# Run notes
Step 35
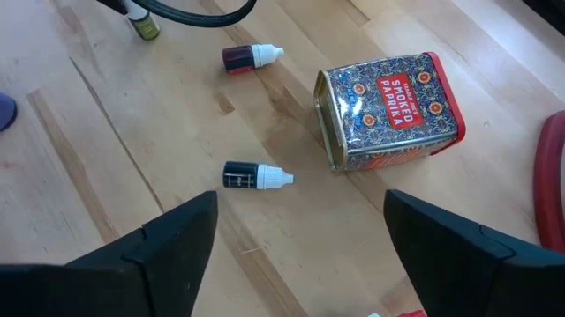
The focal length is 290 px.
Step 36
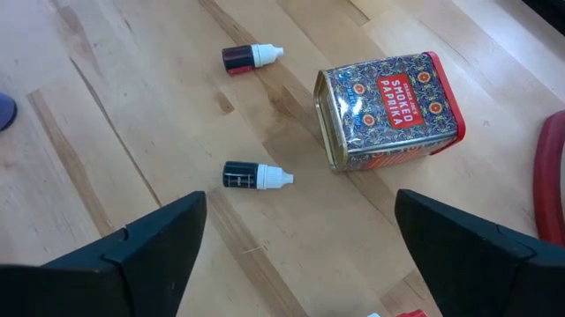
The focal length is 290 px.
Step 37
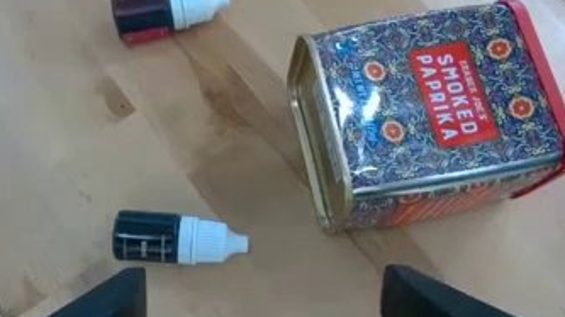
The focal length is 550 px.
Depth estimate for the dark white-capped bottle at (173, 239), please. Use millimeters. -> Approximately 197 millimetres
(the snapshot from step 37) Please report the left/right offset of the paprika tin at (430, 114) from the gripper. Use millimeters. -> 58 millimetres to the right
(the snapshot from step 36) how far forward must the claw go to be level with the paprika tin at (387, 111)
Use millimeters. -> Approximately 85 millimetres
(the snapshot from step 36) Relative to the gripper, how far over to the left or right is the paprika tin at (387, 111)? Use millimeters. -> 58 millimetres to the right
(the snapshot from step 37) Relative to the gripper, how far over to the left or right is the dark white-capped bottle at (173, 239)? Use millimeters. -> 28 millimetres to the left
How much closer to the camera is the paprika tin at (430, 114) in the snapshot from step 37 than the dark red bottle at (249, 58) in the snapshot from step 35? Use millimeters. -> 43 millimetres
